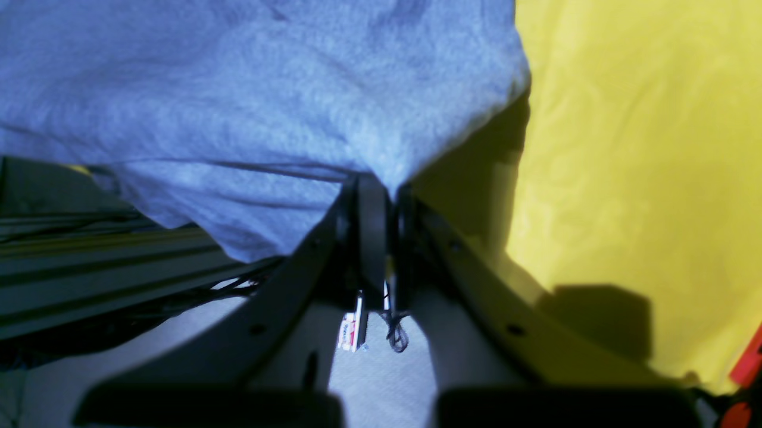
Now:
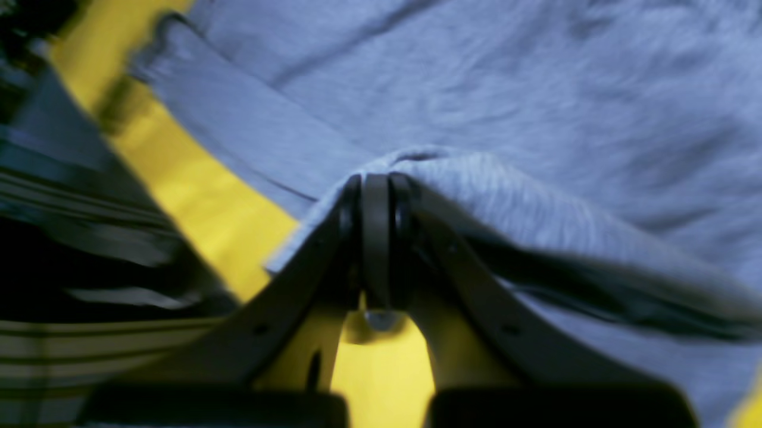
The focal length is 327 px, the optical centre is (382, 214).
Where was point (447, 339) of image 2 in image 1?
on the gripper
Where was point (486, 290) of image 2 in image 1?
on the gripper
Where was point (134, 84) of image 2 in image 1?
out of view
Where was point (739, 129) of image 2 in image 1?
out of view
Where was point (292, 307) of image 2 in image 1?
on the gripper
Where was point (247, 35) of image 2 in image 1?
out of view
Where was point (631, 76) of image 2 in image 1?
out of view
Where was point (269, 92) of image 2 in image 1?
out of view
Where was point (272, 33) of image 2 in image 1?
out of view
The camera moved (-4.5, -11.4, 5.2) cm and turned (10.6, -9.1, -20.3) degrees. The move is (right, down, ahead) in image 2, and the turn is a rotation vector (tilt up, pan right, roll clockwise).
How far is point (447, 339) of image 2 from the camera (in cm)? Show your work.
Same point in image 1: it moves with the camera, so can't triangulate
Depth ≈ 7.7 cm
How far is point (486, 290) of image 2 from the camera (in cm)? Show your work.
Same point in image 1: it moves with the camera, so can't triangulate
Depth ≈ 6.8 cm
